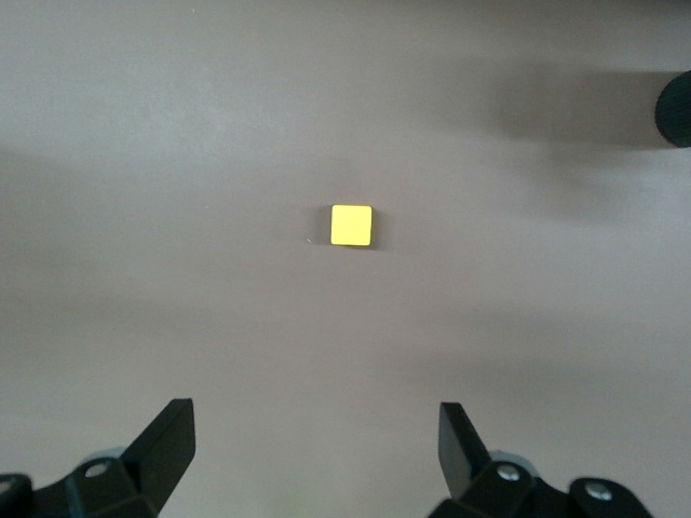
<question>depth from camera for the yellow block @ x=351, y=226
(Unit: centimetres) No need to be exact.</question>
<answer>54</answer>
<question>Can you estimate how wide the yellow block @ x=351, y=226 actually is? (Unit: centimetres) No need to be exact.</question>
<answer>5</answer>
